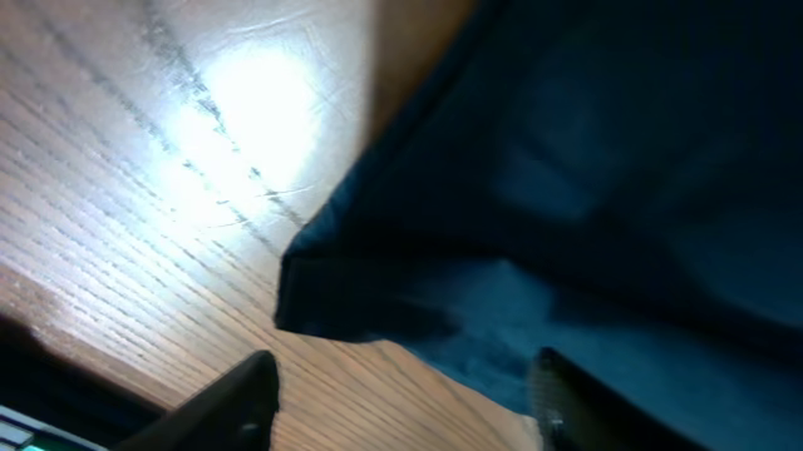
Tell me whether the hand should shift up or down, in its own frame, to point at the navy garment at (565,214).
up
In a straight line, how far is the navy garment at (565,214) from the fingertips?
5.7 centimeters
